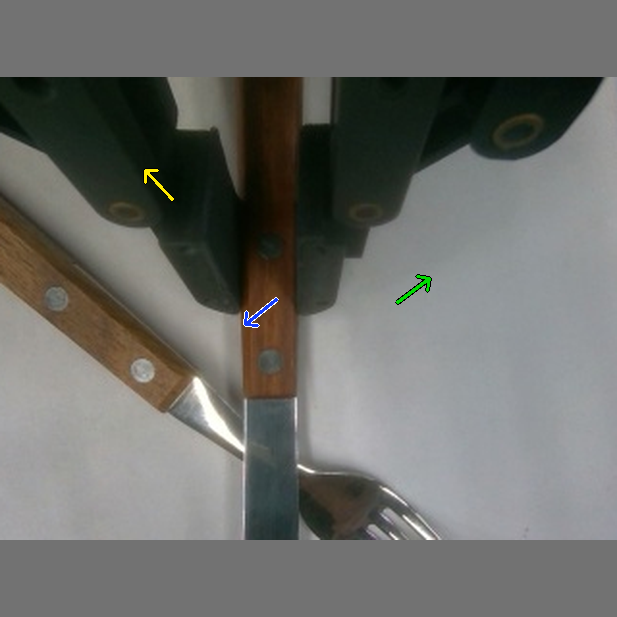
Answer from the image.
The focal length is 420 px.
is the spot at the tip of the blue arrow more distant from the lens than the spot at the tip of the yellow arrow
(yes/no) Yes.
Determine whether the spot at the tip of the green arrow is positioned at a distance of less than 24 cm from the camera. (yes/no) Yes.
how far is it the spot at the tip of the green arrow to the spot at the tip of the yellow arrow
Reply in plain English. Looks like 7.6 cm.
